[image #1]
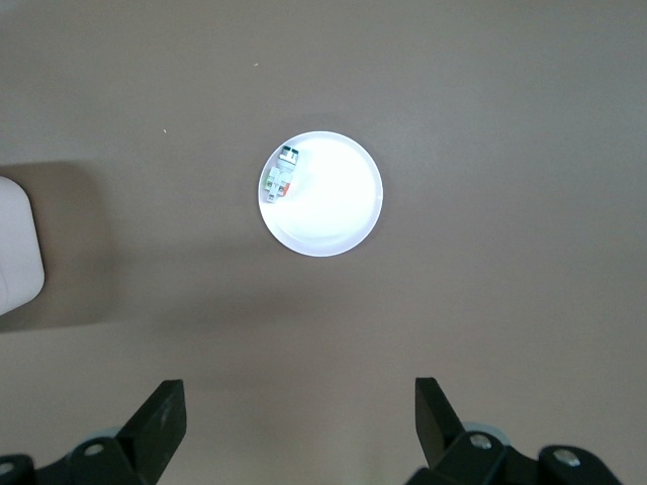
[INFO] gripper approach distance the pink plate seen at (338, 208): 44cm.
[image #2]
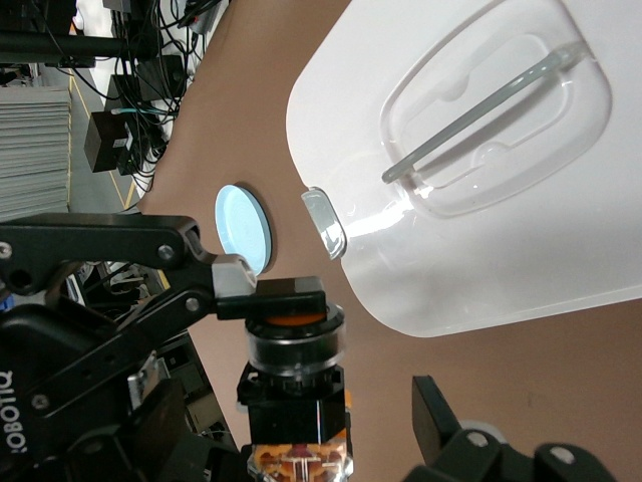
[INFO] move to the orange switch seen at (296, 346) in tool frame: Left 0cm, up 1cm, forward 2cm.
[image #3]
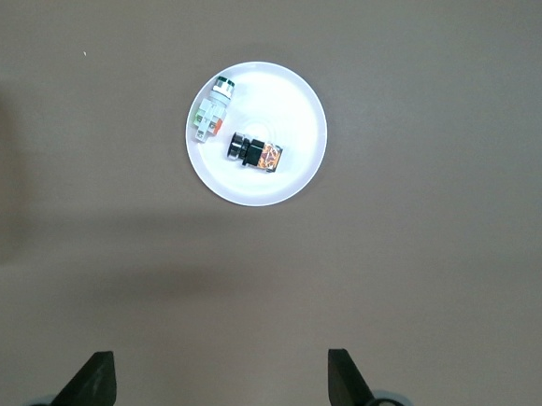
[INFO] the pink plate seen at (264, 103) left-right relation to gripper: Right.
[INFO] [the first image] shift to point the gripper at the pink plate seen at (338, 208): Right 3cm, up 6cm.
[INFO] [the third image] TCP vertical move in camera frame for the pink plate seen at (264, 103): Up.
